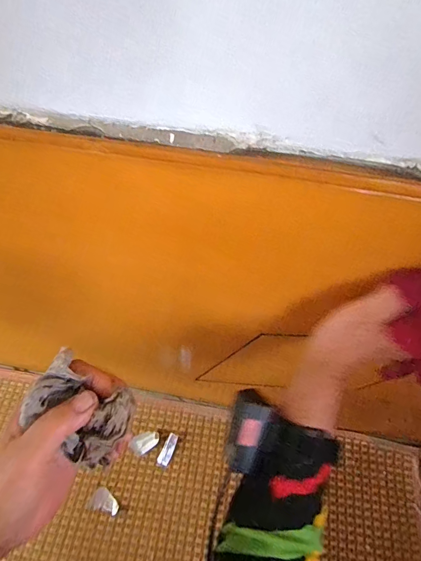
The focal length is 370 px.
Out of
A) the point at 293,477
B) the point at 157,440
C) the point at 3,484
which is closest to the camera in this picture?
the point at 3,484

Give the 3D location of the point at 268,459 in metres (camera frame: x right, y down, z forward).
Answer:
(0.052, 0.162, 0.335)

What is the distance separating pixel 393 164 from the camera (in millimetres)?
215

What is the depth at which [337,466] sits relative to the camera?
2.151 feet

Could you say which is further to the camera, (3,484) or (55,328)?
(55,328)

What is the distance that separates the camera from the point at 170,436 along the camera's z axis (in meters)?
0.668

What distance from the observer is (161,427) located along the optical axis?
677 mm

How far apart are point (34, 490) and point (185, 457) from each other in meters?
0.461

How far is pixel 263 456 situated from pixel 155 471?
0.378 m

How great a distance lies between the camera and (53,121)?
221mm

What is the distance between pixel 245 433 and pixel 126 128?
263 mm

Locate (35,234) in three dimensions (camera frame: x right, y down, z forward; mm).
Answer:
(-449, -118, 950)

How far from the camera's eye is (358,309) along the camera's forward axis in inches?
11.67

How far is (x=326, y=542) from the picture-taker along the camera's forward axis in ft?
1.971

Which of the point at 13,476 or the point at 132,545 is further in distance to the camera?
the point at 132,545

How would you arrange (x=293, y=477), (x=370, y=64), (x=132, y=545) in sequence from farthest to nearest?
(x=132, y=545) → (x=370, y=64) → (x=293, y=477)

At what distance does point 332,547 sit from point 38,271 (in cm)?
88.6

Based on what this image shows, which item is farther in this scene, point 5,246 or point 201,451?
point 5,246

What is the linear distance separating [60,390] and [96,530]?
480 mm

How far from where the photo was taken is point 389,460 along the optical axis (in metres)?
0.655

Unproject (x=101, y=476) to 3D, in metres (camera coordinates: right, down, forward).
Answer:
(-0.187, 0.334, 0.632)

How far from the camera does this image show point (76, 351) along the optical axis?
1.109 metres

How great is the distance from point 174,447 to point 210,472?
0.250ft
